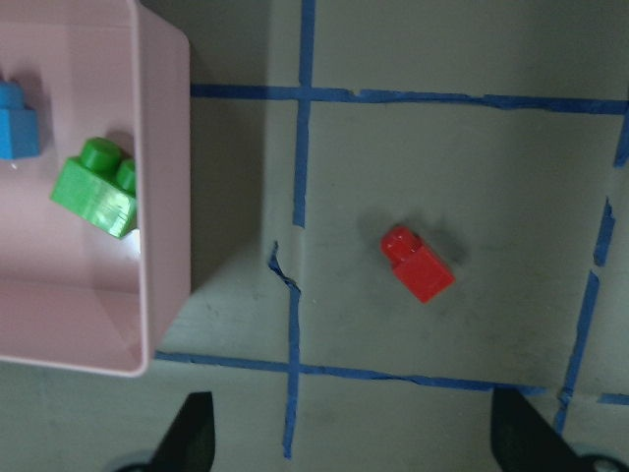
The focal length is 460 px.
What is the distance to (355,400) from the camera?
0.412 metres

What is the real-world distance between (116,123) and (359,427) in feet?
1.099

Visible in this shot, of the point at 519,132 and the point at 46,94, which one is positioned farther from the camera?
the point at 46,94

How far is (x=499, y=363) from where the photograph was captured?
1.269ft

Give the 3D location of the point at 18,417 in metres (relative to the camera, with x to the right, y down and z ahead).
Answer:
(-0.301, 0.182, 0.459)

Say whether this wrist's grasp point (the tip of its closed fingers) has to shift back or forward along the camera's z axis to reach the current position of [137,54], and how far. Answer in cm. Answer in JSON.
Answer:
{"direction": "forward", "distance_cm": 8.3}

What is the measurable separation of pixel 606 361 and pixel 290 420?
0.912 ft

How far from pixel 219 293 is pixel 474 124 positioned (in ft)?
0.805

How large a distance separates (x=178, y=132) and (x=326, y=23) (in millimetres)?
130

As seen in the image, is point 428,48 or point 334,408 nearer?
point 428,48

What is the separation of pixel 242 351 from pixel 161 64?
247mm

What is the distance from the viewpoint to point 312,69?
13.07 inches

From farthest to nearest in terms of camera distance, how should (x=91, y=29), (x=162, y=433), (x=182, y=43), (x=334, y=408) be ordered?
(x=162, y=433) > (x=334, y=408) > (x=91, y=29) > (x=182, y=43)

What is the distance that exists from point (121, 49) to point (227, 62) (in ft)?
0.267

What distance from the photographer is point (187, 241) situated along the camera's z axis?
371 millimetres

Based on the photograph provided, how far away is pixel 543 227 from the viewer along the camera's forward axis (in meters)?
0.349

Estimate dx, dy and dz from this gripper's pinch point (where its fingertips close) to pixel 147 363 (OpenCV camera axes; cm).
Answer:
(-12.4, 2.6, 14.2)

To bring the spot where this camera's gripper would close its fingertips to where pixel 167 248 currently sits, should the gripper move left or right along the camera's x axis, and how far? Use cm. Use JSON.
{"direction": "left", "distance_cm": 11.6}

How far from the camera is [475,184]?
1.131 ft

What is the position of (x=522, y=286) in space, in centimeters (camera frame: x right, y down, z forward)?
(16.5, 3.9, 36.5)

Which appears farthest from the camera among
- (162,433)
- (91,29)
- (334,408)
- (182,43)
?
(162,433)

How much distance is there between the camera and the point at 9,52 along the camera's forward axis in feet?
1.148

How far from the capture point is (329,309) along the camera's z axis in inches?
15.27

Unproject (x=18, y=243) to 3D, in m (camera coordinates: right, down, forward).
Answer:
(-0.261, 0.005, 0.399)

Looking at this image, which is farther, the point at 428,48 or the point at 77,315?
the point at 77,315

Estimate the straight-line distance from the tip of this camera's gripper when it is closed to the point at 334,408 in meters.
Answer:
0.275

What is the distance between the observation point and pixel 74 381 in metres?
0.438
